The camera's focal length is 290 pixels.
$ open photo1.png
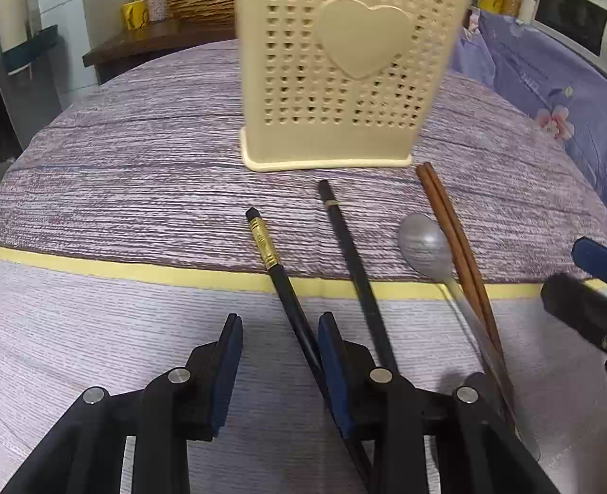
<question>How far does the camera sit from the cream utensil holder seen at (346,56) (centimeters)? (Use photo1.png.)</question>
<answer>13.5</answer>
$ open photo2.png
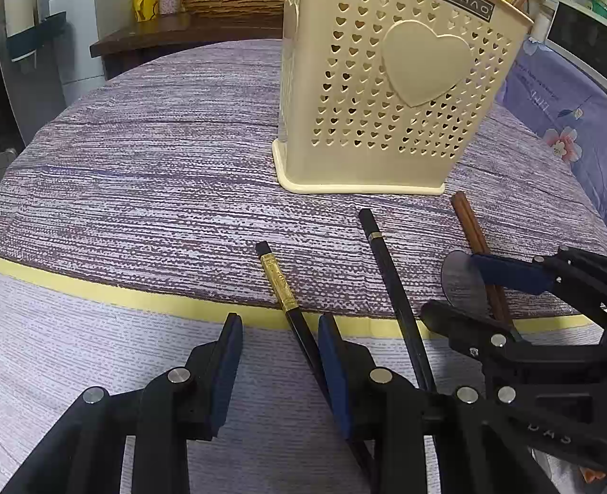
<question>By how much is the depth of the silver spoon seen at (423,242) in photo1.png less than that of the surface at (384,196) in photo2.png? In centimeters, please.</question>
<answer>4.1</answer>
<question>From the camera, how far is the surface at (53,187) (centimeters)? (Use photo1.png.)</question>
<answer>16.8</answer>
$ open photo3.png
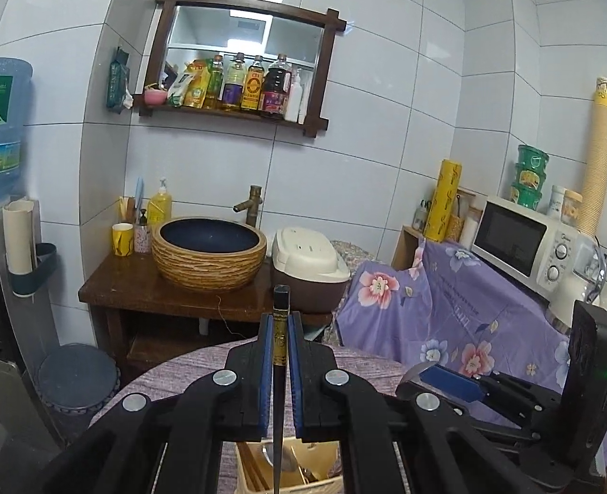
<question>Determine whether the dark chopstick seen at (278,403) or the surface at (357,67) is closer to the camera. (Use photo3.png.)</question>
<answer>dark chopstick seen at (278,403)</answer>
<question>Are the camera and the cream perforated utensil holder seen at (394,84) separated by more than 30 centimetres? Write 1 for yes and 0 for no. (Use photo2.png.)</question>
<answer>0</answer>
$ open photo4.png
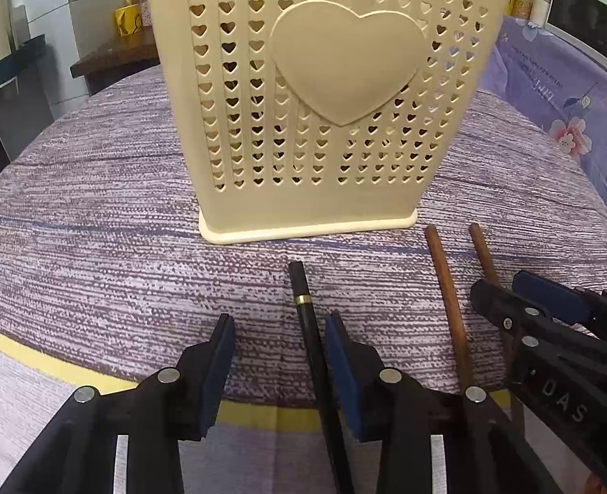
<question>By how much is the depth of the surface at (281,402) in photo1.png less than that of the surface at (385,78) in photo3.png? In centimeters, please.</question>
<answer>99.5</answer>
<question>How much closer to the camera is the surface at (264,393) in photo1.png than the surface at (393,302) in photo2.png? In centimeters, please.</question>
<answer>3.5</answer>
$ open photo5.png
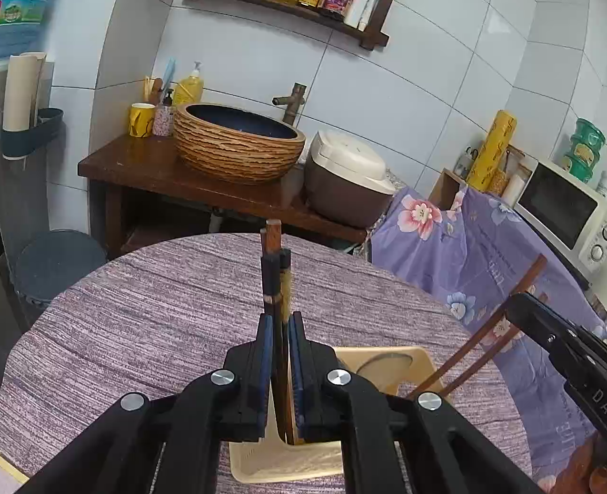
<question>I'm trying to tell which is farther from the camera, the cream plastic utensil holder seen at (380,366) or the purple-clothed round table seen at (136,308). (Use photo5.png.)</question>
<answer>purple-clothed round table</answer>
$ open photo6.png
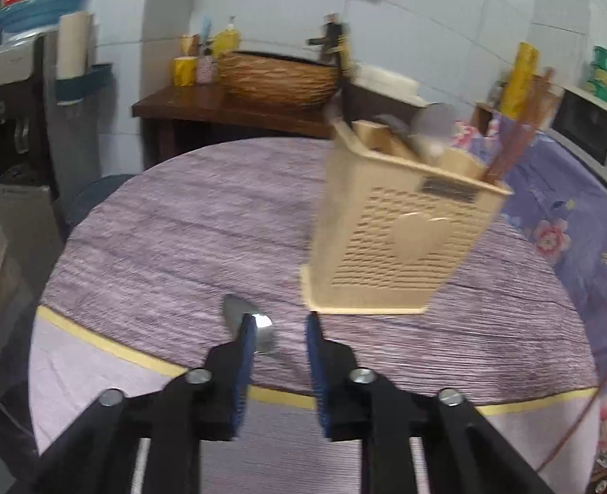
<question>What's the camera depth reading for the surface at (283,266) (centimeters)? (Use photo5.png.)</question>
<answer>13.4</answer>
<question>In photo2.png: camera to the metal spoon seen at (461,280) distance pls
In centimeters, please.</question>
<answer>15.4</answer>
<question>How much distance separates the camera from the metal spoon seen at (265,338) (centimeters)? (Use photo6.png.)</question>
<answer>21.2</answer>
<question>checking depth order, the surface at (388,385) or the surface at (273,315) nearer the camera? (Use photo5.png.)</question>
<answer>surface at (273,315)</answer>
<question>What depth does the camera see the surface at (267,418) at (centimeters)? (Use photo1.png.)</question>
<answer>10.3</answer>
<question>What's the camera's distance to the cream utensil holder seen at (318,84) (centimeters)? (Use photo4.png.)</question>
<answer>9.1</answer>
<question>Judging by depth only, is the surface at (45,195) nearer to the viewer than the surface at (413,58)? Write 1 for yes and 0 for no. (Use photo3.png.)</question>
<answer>1</answer>
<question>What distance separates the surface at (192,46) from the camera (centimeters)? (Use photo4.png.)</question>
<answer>7.1</answer>
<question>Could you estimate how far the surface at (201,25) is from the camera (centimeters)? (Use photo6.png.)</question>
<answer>82.9</answer>
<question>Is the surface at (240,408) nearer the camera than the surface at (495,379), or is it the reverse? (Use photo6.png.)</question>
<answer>surface at (240,408)</answer>
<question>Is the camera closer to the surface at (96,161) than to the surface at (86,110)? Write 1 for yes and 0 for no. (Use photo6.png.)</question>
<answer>0</answer>
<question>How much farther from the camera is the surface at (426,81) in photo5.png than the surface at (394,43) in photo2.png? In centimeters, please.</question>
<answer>86.1</answer>
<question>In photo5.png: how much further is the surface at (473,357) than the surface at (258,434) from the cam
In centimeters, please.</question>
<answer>40.3</answer>
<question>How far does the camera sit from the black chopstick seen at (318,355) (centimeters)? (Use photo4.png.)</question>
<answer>11.8</answer>
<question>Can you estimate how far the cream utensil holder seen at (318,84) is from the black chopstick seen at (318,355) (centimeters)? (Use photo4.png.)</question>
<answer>10.6</answer>
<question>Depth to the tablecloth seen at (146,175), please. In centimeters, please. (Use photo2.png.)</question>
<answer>17.6</answer>
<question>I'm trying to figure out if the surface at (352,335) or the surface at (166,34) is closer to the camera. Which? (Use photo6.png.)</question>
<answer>surface at (352,335)</answer>
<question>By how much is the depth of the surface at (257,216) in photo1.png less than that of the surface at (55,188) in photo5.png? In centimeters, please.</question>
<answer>46.0</answer>
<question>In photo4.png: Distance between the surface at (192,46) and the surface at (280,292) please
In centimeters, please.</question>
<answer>11.1</answer>
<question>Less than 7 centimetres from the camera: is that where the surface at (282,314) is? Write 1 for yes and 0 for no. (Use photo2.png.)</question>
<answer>0</answer>
